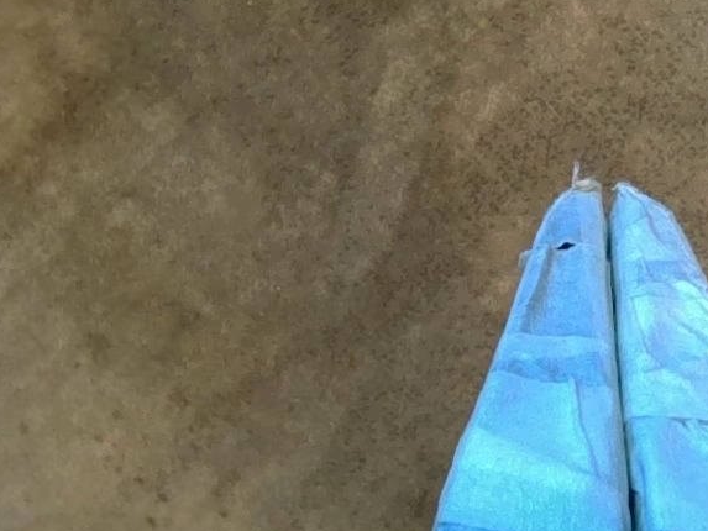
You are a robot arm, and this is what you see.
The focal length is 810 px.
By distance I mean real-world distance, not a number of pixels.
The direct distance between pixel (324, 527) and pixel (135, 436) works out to 14.7 centimetres.
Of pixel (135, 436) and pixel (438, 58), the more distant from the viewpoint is pixel (135, 436).
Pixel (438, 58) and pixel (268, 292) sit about 19.4 centimetres from each other.
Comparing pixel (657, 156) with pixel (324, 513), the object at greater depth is pixel (324, 513).
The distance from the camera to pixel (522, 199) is 52.0 centimetres.
